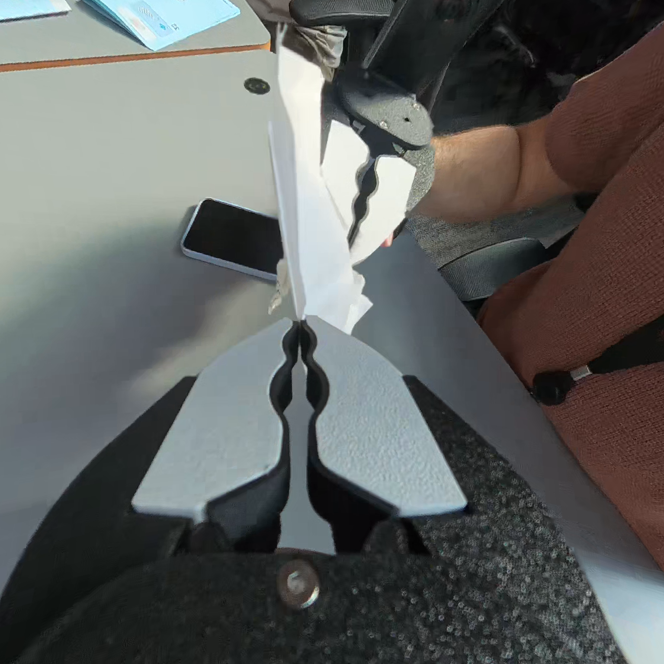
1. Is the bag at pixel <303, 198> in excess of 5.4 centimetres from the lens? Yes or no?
yes
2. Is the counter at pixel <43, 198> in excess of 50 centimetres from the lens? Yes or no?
no
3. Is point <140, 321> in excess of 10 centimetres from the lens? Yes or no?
yes
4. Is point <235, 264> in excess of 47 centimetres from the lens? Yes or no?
no
